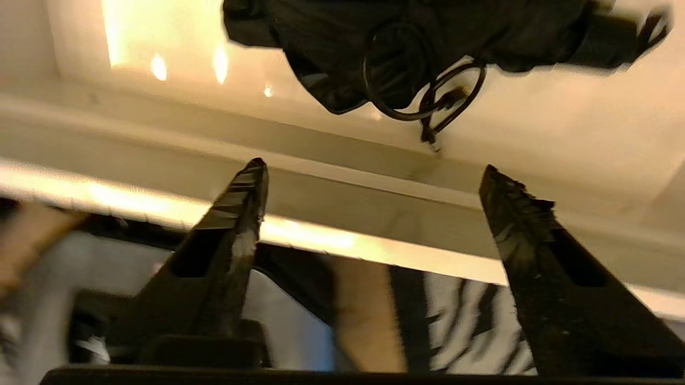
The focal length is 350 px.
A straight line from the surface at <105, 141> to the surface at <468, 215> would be 0.250 m long.
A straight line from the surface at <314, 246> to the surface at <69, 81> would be 0.237 m long.
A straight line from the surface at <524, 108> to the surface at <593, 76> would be 0.052 m long.
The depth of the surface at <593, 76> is 0.260 m.
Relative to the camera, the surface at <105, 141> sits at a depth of 0.226 m.
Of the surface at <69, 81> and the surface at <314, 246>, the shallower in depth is the surface at <314, 246>.
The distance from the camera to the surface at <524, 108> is 0.274 m.
